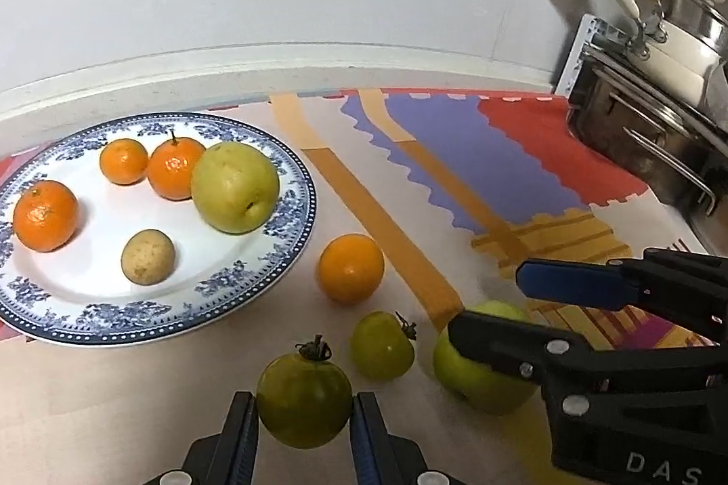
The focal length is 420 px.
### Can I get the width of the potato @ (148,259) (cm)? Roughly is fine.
3 cm

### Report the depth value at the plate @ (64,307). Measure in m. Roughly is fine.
0.18 m

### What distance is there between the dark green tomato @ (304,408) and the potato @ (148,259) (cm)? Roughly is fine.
12 cm

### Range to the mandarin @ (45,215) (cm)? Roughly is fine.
19 cm

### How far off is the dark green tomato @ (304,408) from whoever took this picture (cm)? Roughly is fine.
11 cm

